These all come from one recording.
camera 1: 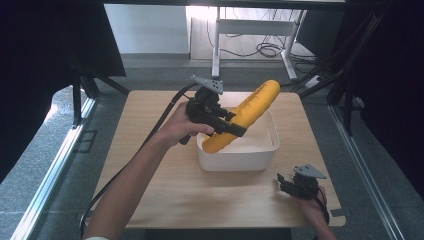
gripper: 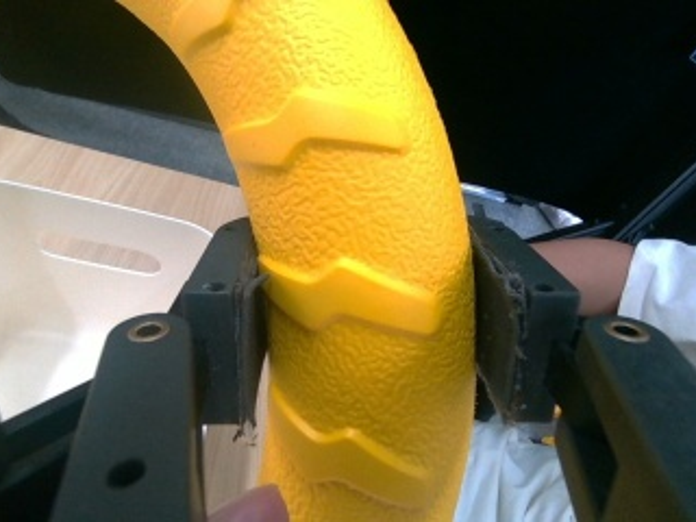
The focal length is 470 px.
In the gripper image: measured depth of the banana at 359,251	8.1 centimeters
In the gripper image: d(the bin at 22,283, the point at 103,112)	133.6 centimeters
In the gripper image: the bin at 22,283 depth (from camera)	33.0 centimeters
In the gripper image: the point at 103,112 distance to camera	145.3 centimeters
